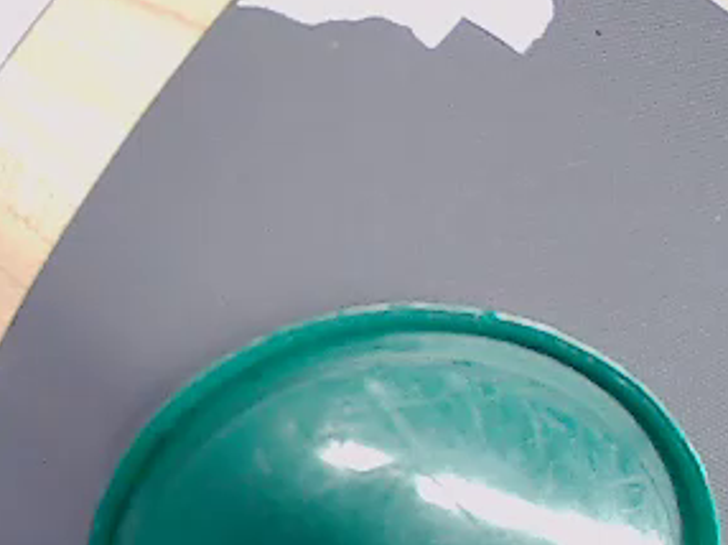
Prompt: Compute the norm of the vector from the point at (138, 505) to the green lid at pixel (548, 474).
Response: 5.3 cm

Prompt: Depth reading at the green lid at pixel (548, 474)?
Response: 8.5 cm

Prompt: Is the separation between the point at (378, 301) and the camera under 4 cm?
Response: no

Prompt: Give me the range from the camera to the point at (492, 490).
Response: 8.5 cm

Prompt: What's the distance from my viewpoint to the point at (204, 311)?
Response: 9.5 cm

